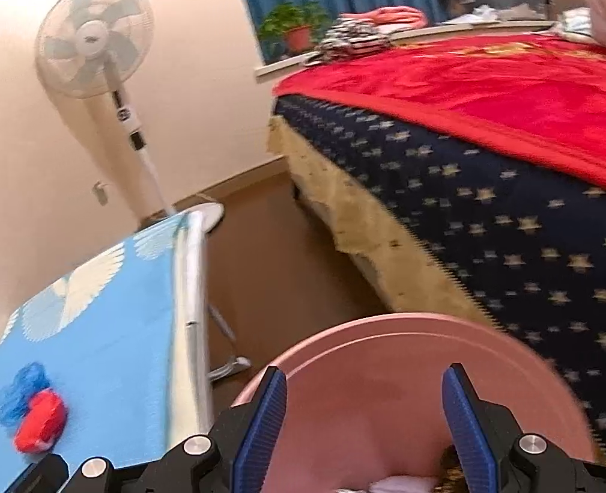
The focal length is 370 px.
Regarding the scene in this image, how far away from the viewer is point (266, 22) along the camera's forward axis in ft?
5.213

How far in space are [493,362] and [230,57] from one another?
156.7 cm

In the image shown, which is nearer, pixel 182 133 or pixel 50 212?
pixel 50 212

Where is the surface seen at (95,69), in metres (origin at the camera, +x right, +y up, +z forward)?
(-0.767, 0.645, 1.072)

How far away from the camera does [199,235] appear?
1.751 feet

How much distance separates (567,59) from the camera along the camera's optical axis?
0.387 metres

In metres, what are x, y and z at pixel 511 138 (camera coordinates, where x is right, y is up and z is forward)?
(0.127, 0.072, 0.199)

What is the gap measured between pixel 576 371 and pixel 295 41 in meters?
1.869

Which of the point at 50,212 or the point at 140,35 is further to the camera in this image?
the point at 140,35

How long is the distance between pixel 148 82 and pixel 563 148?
1591 millimetres

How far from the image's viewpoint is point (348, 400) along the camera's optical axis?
303 mm

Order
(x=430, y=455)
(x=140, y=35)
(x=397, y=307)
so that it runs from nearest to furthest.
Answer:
(x=430, y=455) < (x=397, y=307) < (x=140, y=35)

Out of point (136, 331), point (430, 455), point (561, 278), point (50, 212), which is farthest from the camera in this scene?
point (50, 212)

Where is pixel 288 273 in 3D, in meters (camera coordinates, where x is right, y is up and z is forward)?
(-0.041, -0.075, 1.045)

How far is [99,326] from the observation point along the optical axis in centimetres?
42.2

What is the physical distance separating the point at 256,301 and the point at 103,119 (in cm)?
112.5

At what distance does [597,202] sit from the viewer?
0.135 metres

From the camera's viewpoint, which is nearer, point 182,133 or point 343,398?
point 343,398

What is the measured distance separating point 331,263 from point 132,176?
105.9cm

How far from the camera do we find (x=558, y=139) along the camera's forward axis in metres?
0.172

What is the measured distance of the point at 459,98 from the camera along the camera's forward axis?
28.3 cm

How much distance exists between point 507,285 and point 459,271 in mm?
59

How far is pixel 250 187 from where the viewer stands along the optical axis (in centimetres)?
172.0
